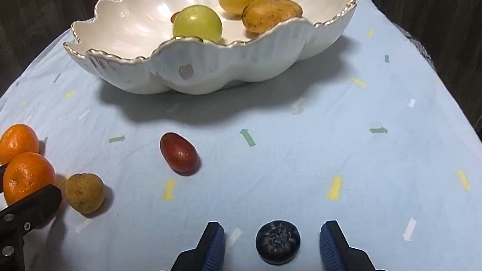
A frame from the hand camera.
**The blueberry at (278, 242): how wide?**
roughly 2.1 centimetres

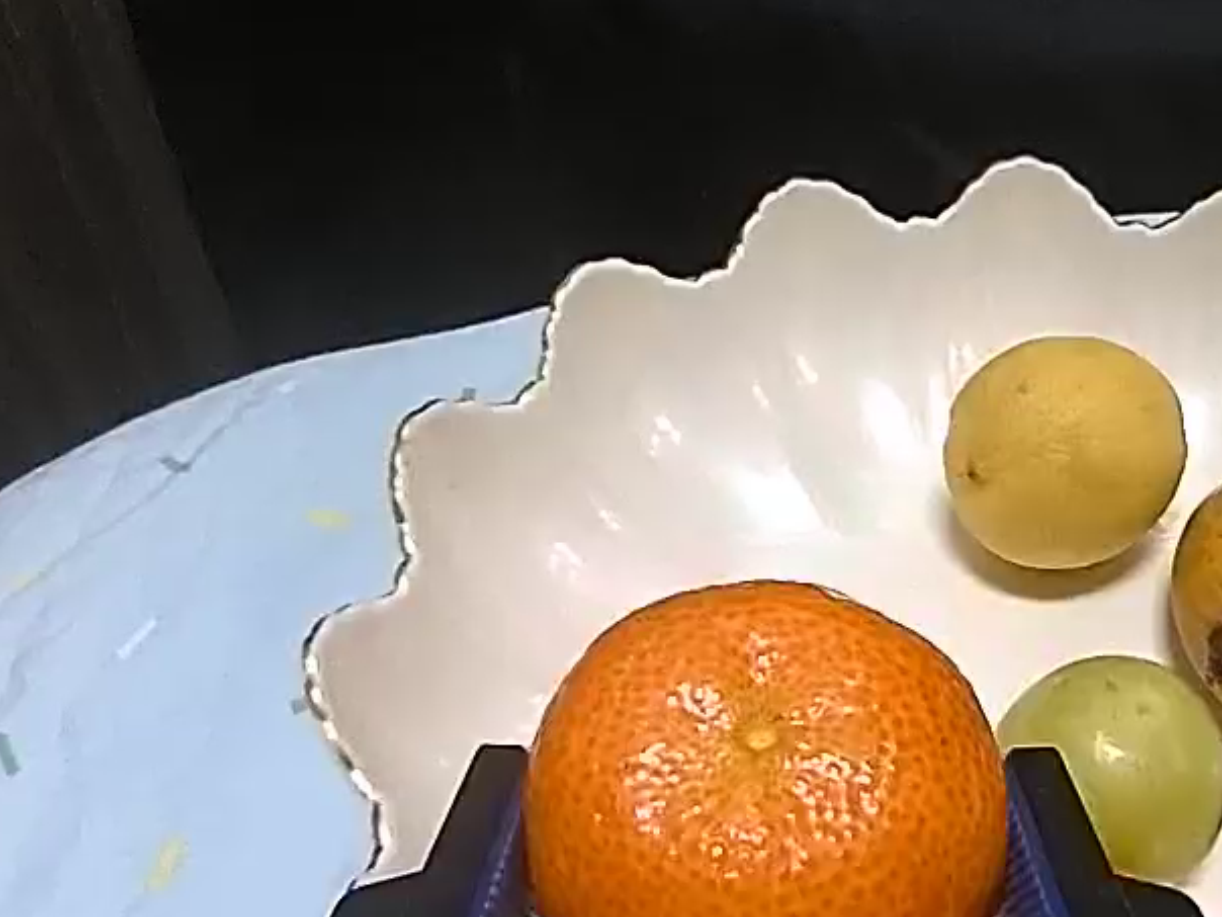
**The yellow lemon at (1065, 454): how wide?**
roughly 5.6 centimetres

